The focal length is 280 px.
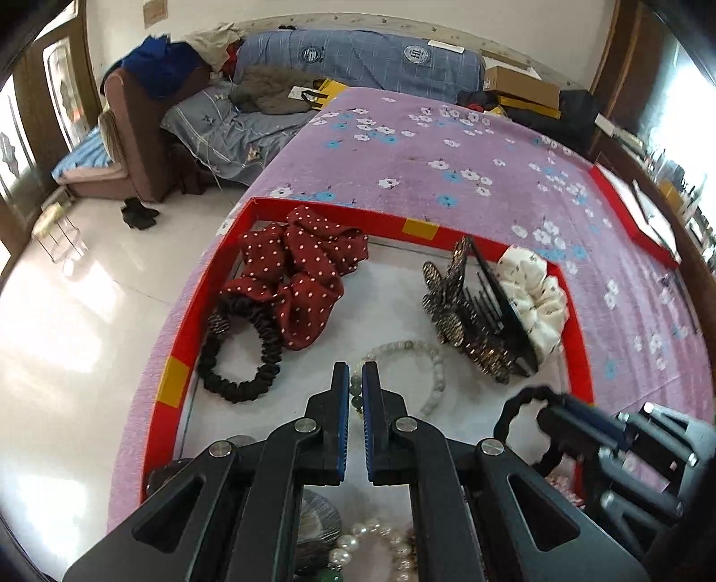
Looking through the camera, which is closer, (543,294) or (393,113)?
(543,294)

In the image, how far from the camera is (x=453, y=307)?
14.3 cm

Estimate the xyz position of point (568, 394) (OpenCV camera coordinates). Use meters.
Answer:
(0.121, 0.054, 0.115)

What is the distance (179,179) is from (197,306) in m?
1.69

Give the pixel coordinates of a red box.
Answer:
(634,219)

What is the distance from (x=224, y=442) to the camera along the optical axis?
6.7 centimetres

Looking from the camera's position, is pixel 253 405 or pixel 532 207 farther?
pixel 532 207

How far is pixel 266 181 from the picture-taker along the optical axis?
0.817 feet

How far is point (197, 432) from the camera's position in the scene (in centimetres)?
12.0

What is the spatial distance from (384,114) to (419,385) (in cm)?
41.7

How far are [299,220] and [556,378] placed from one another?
0.22 meters

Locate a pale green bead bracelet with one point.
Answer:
(420, 346)

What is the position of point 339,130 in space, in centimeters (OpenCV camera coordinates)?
(-2.2, -22.9, 32.2)

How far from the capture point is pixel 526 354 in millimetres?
135

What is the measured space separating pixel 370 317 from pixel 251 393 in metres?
0.08

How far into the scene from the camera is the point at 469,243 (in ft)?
0.56

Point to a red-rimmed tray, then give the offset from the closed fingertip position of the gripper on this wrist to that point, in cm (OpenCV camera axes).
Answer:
(420, 228), offset (4.7, -8.6, 6.0)

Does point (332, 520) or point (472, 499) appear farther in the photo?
point (332, 520)

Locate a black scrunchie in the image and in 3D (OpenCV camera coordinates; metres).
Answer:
(241, 357), at (-0.066, 0.034, 0.146)

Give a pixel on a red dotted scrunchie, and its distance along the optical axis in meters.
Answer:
[295, 273], 0.149 meters

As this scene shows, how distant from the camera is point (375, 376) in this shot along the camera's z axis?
0.348ft

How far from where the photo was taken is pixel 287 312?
0.453 feet
